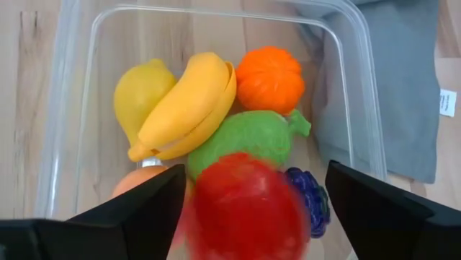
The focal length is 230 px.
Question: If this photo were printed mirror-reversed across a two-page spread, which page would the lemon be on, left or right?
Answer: right

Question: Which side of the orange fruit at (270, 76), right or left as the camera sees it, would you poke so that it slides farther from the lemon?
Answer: left

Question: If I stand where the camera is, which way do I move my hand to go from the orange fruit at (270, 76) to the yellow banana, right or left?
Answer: left

